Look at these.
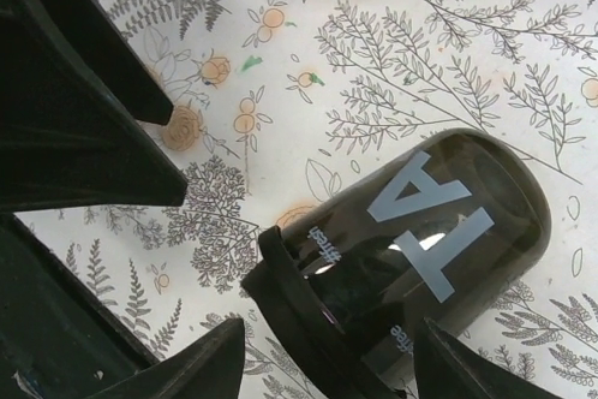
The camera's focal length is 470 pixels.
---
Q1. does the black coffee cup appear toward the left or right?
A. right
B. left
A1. A

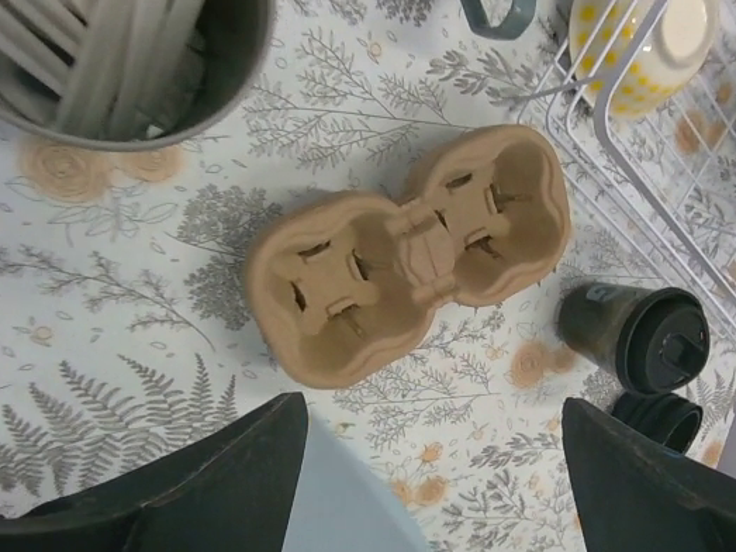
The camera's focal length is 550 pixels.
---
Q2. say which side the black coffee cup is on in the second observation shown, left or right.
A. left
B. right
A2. B

